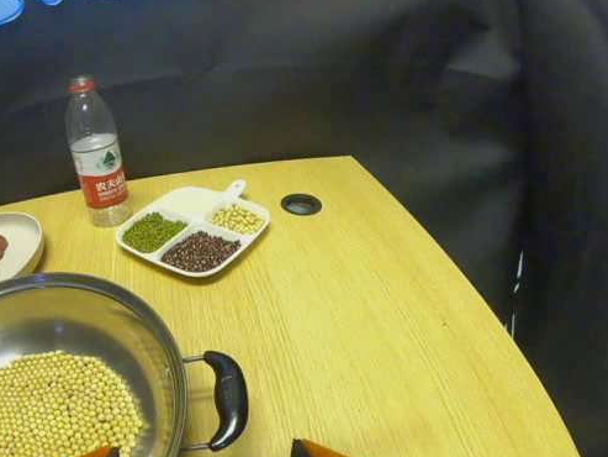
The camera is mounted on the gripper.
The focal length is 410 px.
[request] am i right that the spot at pixel x=257, y=451 is further from camera than the spot at pixel x=206, y=204
Options: Yes | No
[reply] No
[request] Find the depth of the spot at pixel x=345, y=219.
Options: 5.5 inches | 2.8 inches | 20.8 inches | 10.7 inches
[reply] 20.8 inches
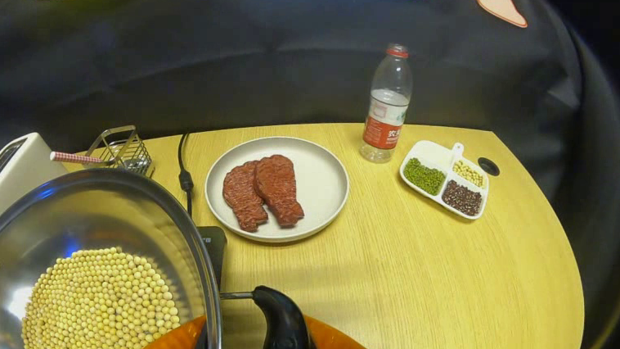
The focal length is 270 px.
[request] am i right that the plate at x=324, y=180 is further from camera than the spot at pixel x=306, y=83
Options: No | Yes
[reply] No
[request] Find the depth of the bottle at x=387, y=103.
Options: 15.2 inches | 7.5 inches
[reply] 15.2 inches
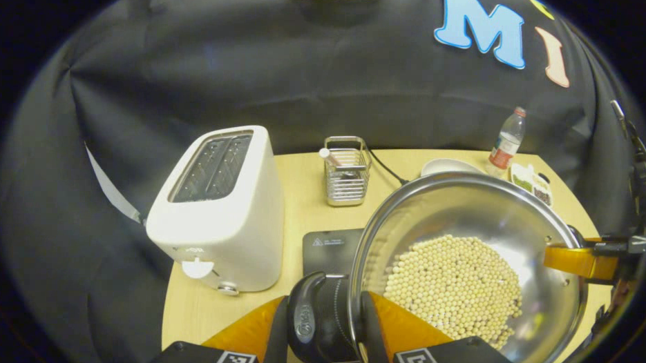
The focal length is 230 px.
[request] am i right that the white toaster at x=219, y=210 is further from camera than the cooktop at x=329, y=252
Options: No | Yes
[reply] No
[request] Find the depth of the spot at pixel x=262, y=319.
Options: 3.8 inches | 9.8 inches | 6.1 inches
[reply] 3.8 inches
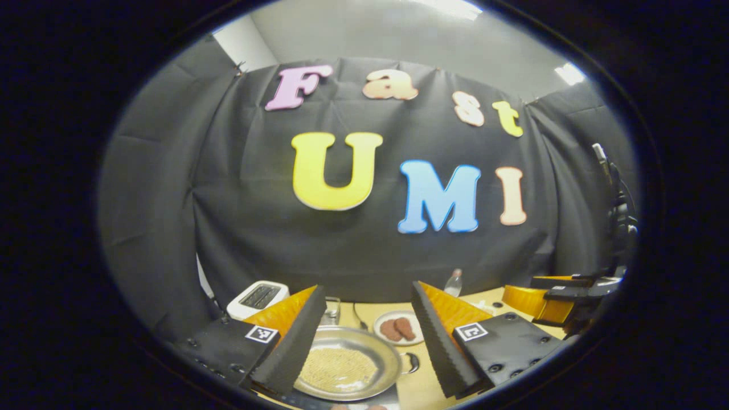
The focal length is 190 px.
[request] Find the depth of the spot at pixel x=392, y=85.
Options: 47.6 inches | 28.5 inches
[reply] 28.5 inches
